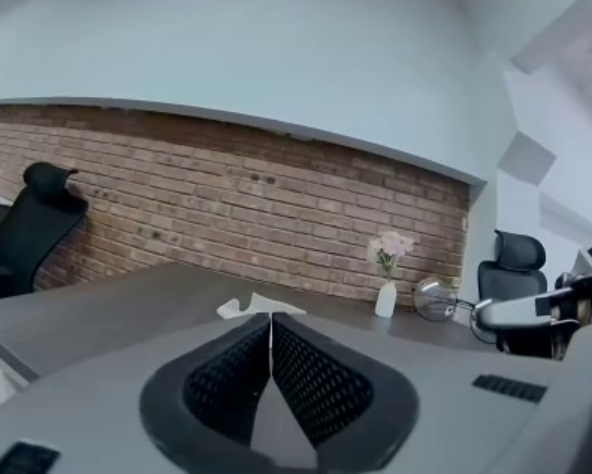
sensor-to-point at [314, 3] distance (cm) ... 87.3
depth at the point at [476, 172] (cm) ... 98.4
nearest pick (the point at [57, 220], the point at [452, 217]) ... point at [57, 220]
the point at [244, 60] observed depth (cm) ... 83.2
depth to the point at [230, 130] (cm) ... 96.2
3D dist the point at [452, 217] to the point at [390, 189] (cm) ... 40.0
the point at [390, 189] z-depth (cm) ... 106.0
